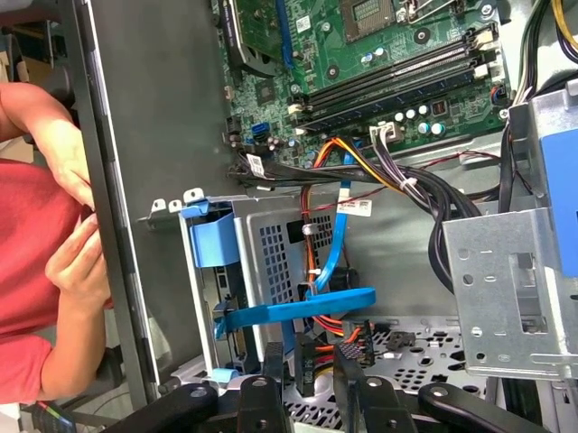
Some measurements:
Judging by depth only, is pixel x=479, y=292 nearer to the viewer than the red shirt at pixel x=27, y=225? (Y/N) Y
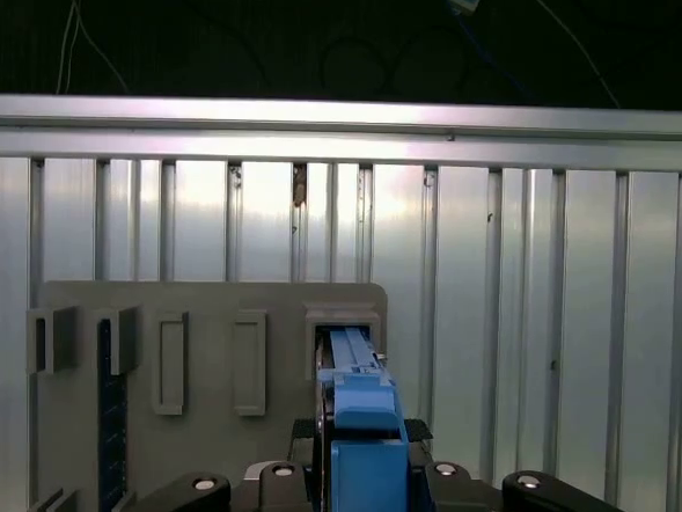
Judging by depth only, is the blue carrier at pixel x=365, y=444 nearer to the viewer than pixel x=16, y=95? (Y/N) Y
